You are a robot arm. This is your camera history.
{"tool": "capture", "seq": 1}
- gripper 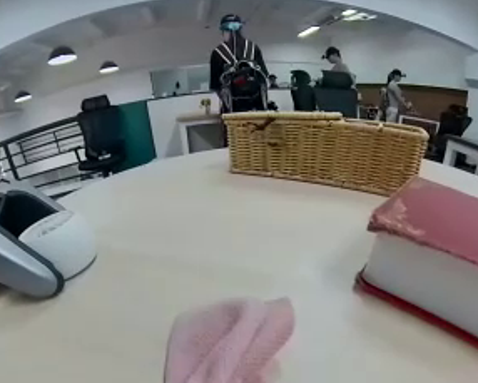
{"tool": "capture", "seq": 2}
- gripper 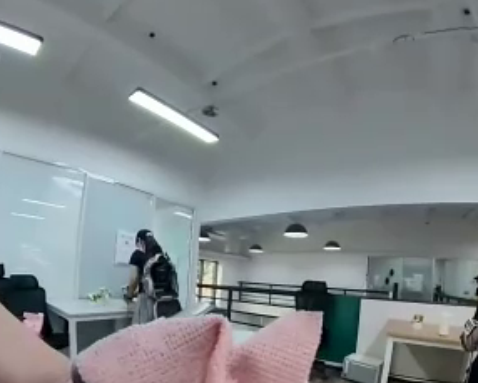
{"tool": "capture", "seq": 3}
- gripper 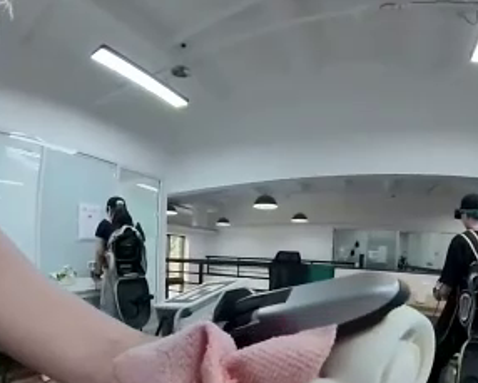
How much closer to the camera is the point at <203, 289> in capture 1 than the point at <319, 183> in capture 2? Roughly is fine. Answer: 359 cm.
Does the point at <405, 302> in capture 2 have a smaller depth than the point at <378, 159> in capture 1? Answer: No.
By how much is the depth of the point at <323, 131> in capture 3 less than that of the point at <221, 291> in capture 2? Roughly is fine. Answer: 76 cm.
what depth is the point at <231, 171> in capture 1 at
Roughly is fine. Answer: Around 47 cm.
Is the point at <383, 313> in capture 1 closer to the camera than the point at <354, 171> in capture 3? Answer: Yes.
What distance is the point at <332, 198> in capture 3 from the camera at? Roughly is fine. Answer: Around 449 cm.
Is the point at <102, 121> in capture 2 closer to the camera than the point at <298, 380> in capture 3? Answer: No.
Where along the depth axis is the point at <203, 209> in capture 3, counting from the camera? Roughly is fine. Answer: Around 526 cm.
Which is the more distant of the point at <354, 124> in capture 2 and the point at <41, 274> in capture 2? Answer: The point at <354, 124> in capture 2.
